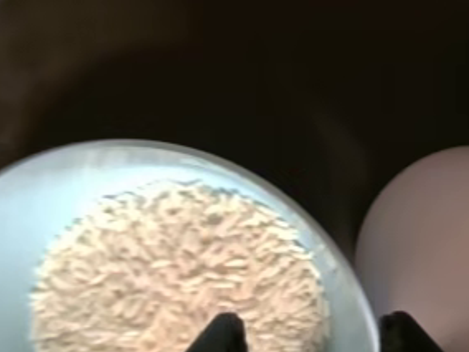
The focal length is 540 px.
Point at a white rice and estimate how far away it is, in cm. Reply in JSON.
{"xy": [179, 255], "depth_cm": 16.2}
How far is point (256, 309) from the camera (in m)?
0.163
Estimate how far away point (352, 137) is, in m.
0.170
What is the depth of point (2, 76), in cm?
17.0
